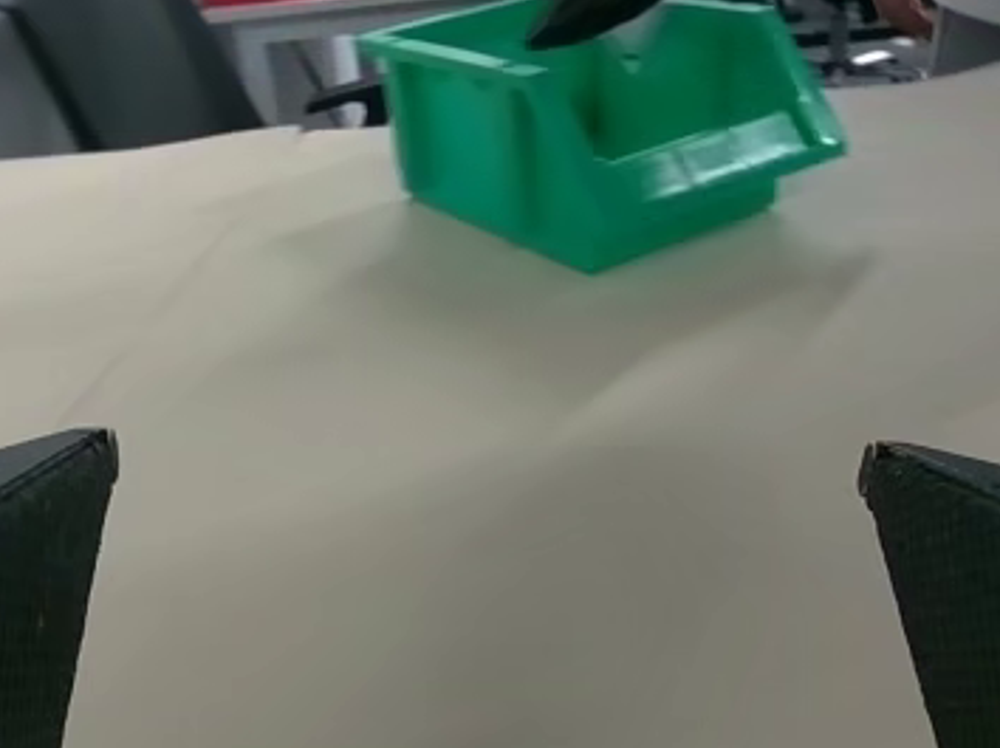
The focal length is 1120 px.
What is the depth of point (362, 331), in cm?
42.7
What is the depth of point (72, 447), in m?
0.092
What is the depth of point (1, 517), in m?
0.075
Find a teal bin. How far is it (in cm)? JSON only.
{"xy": [642, 182], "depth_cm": 43.6}
